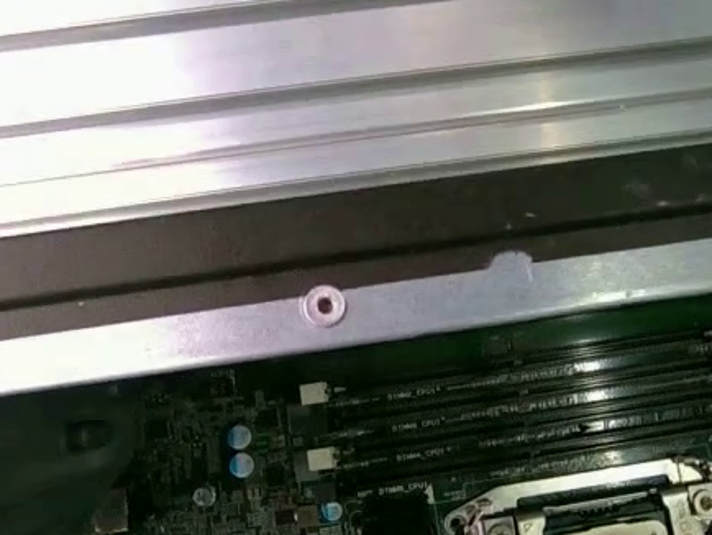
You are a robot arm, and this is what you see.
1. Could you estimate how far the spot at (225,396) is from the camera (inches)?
around 8.7 in
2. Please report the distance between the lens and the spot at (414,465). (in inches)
around 8.6 in
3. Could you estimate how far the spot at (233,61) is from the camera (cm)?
around 26.6 cm
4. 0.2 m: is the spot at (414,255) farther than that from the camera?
no
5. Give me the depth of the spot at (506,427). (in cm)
around 22.0 cm
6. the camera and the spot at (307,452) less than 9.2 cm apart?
no
